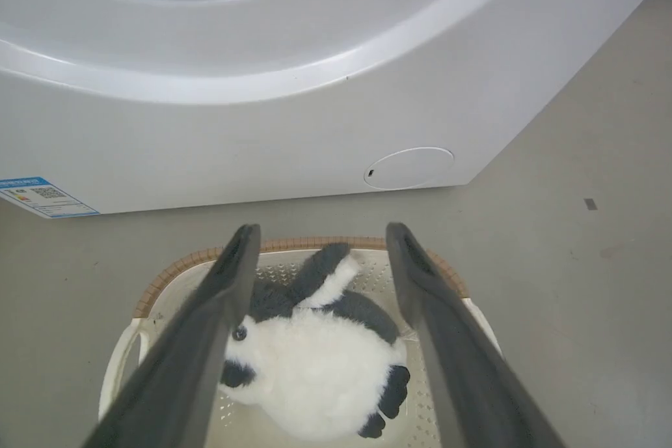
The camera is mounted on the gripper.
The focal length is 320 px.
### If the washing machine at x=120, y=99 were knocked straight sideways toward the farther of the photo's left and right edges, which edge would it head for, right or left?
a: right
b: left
a

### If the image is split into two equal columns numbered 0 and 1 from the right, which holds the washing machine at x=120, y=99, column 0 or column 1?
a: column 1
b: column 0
a

